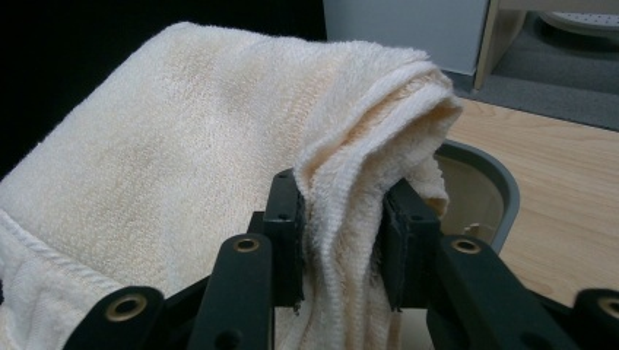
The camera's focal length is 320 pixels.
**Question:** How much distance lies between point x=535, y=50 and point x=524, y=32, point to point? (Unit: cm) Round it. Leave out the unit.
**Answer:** 17

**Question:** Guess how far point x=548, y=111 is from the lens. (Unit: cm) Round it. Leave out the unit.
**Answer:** 113

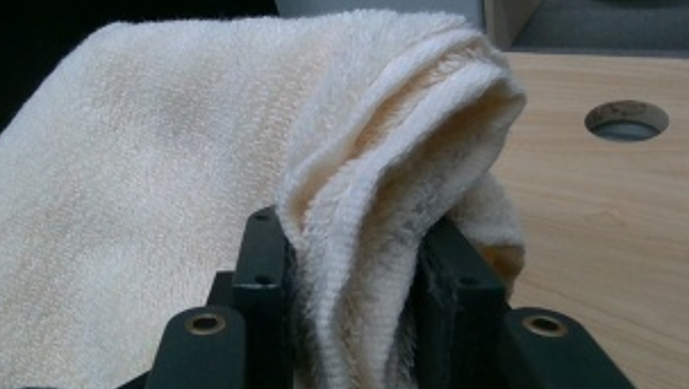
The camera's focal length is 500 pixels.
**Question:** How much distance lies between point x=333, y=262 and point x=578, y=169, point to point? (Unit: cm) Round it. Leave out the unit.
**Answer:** 31

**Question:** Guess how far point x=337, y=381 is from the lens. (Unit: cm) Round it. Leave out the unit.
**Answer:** 7

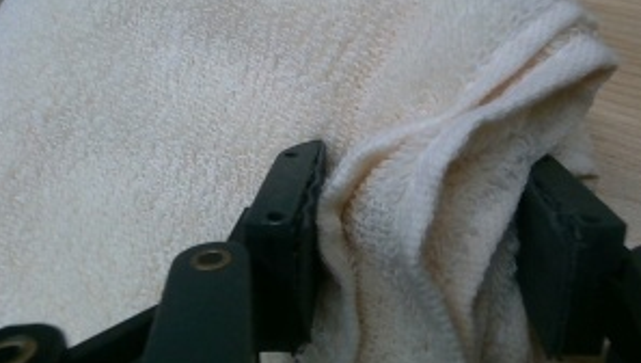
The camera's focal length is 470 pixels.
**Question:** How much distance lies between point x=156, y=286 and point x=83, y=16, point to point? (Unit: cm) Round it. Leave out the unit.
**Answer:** 7

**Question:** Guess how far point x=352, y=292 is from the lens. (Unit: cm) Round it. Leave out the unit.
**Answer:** 8

